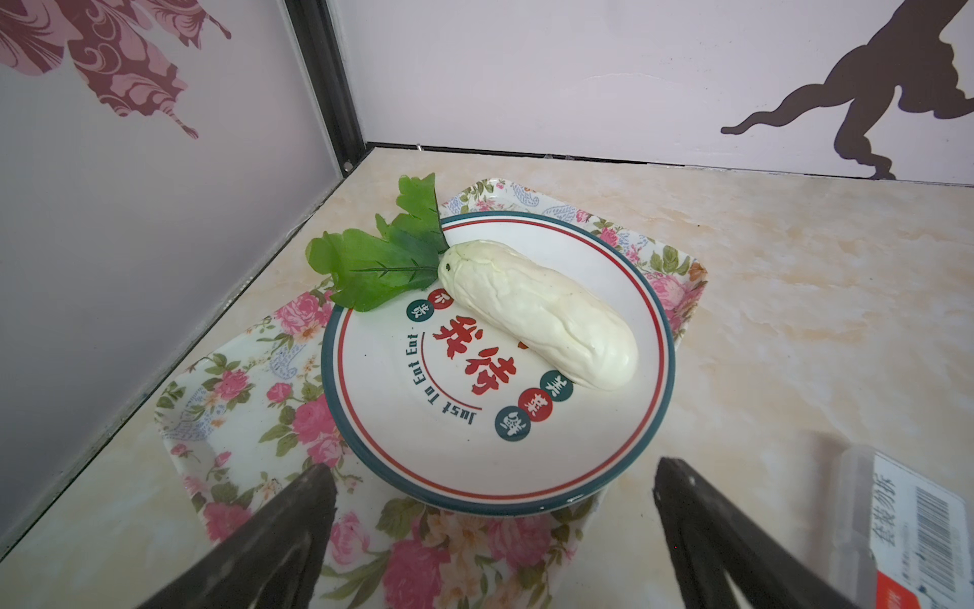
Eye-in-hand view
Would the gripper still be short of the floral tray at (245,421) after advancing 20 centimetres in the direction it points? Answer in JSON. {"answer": false}
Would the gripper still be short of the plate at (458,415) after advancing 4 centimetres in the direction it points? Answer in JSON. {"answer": true}
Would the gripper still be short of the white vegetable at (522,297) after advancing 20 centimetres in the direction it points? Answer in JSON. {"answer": false}
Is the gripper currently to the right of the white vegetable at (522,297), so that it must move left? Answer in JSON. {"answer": false}
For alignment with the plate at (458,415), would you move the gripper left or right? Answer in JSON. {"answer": "left"}
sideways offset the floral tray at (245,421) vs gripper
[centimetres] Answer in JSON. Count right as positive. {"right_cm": -13.3}
